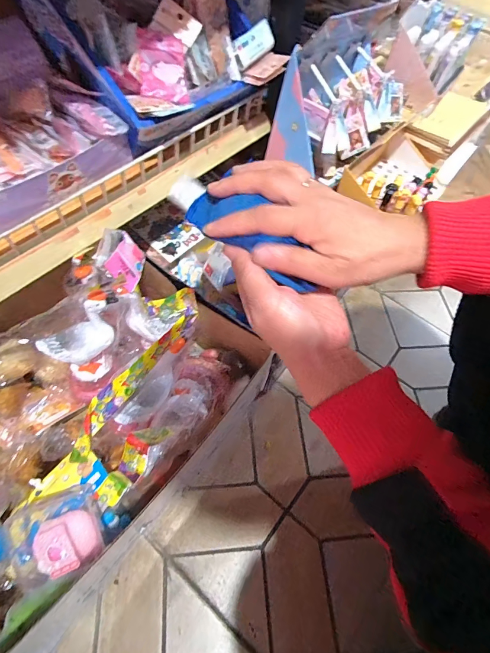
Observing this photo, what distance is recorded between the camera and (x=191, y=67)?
44.7 centimetres

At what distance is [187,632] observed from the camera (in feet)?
1.377

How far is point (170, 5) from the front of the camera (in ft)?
1.369

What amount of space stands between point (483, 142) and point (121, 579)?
1304mm

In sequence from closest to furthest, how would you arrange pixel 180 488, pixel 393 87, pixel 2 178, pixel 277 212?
pixel 277 212, pixel 2 178, pixel 180 488, pixel 393 87

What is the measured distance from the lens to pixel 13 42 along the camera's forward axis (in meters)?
0.412

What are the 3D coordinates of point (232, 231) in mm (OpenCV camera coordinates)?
(-9, -72, 264)

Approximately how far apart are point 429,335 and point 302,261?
48.0 cm

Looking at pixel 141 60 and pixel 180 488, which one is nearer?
pixel 141 60

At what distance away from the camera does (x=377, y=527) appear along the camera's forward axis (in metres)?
0.272

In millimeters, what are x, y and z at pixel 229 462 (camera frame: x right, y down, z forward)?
(-24, 207, 527)

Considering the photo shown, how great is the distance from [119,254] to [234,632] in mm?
490

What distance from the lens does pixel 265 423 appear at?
561 mm

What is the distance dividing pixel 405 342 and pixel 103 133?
0.575 meters

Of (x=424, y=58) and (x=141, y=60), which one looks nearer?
(x=141, y=60)

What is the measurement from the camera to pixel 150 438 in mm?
352

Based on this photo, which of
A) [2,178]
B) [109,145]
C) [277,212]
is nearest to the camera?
[277,212]

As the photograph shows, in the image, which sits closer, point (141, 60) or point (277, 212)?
point (277, 212)

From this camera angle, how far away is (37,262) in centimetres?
39.4

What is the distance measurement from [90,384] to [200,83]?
0.437 m

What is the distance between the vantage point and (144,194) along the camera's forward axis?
45.9 centimetres

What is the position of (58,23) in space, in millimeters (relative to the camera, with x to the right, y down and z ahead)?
(-207, -335, 384)

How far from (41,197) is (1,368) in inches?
8.81
